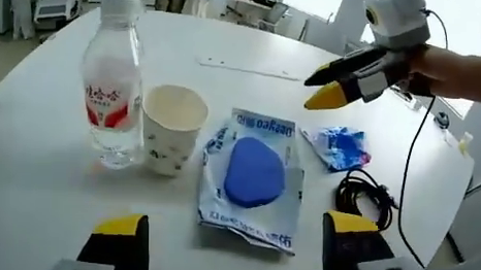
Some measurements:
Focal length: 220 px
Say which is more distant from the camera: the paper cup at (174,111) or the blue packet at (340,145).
blue packet
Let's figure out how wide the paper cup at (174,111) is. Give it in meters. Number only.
0.050
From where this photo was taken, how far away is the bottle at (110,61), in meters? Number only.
0.141
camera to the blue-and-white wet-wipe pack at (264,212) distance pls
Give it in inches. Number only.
8.7
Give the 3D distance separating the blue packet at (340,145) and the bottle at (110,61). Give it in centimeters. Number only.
37.6
